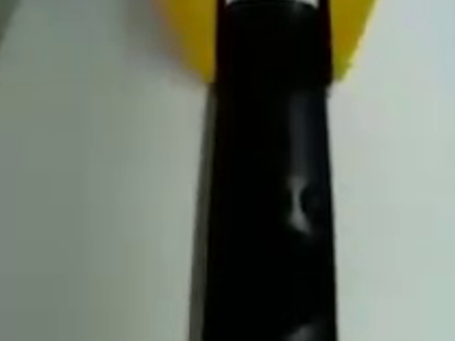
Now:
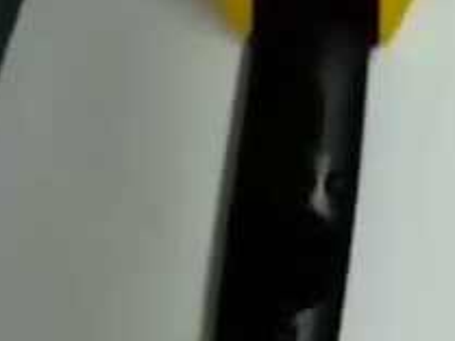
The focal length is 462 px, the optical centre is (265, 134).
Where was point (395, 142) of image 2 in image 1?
[363, 169]
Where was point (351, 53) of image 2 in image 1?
[310, 87]
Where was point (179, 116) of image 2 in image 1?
[149, 164]
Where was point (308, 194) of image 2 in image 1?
[285, 213]
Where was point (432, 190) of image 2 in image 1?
[407, 209]
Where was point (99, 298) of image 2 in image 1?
out of view
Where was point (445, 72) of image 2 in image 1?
[399, 103]
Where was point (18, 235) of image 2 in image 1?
out of view
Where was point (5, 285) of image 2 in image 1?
out of view
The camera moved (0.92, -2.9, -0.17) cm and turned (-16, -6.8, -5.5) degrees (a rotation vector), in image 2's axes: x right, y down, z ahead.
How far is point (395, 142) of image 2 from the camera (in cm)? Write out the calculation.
Same point in image 1: (363, 169)
Lens distortion: small
Without the rotation = (363, 169) rotated by (16, 6.8, 5.5) degrees = (427, 50)
Parallax in y = 50 - 142 = -92 px
Pixels from centre = 50 - 134 = -84 px
Depth = (focal length * move down - pixels from centre * move ahead) / parallax = (462 * (-2.9) - (-84) * (-0.17)) / (-92) = (-1339.8 - 14.28) / (-92) = -1354.08 / (-92) = 14.7 cm
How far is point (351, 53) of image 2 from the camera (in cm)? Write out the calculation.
Same point in image 1: (310, 87)
Lens distortion: small
Without the rotation = (310, 87) rotated by (16, 6.8, 5.5) degrees = (383, -45)
Parallax in y = -45 - 53 = -98 px
Pixels from centre = -45 - 134 = -179 px
Depth = (focal length * move down - pixels from centre * move ahead) / parallax = (462 * (-2.9) - (-179) * (-0.17)) / (-98) = (-1339.8 - 30.43) / (-98) = -1370.23 / (-98) = 14.0 cm
